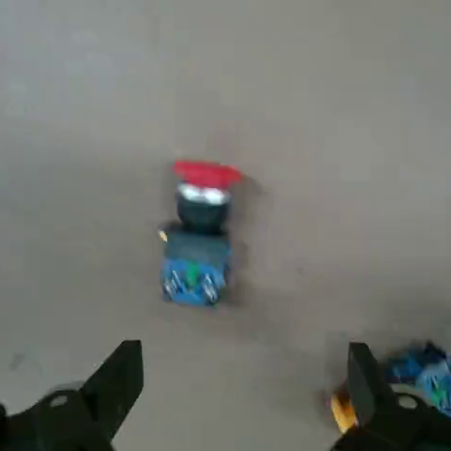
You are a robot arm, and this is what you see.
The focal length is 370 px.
Q: Based on the wrist camera, what up or down move of the end effector aligns it with the red-capped bottle @ (196, 236)? Report lengths in m. Return JSON. Count down as positive.
A: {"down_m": -0.04}
Q: Which way is the red-capped bottle @ (196, 236) from the gripper, left or right? Return JSON.
A: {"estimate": "left"}
Q: What's the camera's distance to the red-capped bottle @ (196, 236)? Report lengths in m. Return JSON.
A: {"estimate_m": 0.20}
